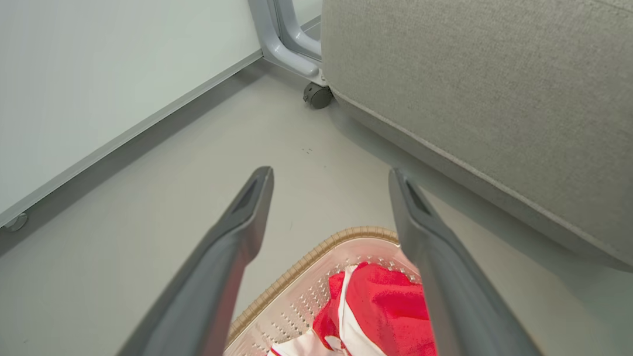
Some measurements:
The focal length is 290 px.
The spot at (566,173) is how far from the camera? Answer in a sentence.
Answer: The camera is 27.8 centimeters from the spot at (566,173).
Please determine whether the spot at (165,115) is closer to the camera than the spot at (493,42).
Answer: no
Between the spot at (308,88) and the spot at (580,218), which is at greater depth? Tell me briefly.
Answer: Probably the spot at (308,88).
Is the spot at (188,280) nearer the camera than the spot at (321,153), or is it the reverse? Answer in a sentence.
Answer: It looks like the spot at (188,280) is nearer.
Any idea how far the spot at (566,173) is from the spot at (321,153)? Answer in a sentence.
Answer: They're about 37.1 centimeters apart.
